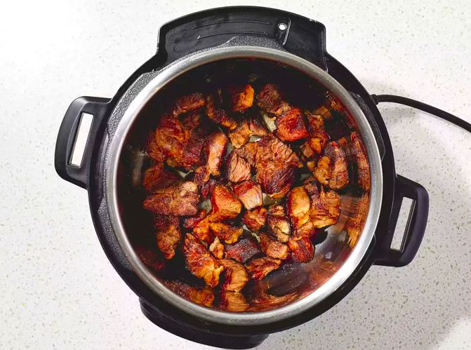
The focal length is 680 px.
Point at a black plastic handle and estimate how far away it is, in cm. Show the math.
Pixel: (410, 226)
Edges: (394, 266), (416, 183)
Size in pixels = sqrt((416 - 394)^2 + (266 - 183)^2) = 86 px
Real size: about 7.9 cm
Depth = focal length * real size / size in pixels = 680 * 7.9 / 86 = 62.5 cm
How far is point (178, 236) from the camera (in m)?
0.67
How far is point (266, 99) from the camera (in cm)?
65.9
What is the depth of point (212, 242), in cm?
67.5
